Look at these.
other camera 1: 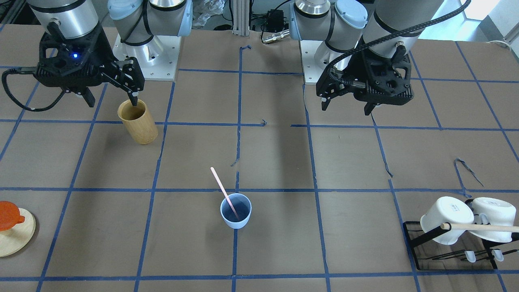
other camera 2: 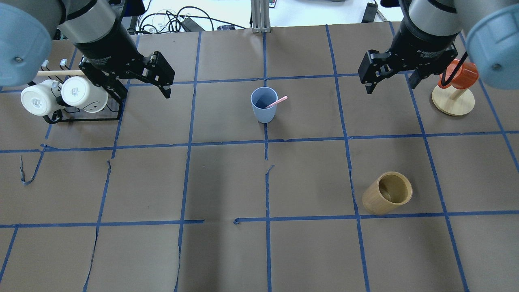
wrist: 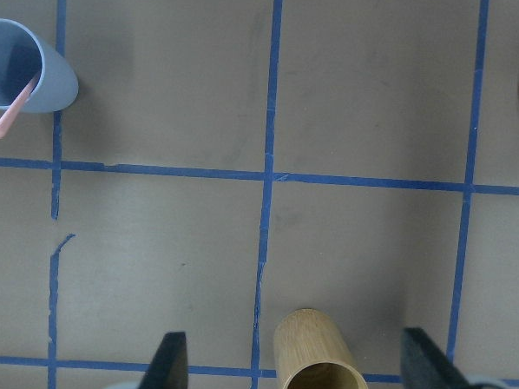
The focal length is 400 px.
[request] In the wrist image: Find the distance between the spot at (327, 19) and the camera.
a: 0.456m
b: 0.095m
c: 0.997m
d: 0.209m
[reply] a
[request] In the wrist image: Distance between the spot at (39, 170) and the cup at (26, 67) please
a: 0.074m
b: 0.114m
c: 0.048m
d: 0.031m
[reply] b
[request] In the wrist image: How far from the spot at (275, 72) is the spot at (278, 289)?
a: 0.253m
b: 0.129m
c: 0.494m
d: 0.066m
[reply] a
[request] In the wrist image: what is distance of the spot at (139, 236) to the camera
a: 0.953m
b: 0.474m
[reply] b
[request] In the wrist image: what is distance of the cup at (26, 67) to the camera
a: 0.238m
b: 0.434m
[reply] b
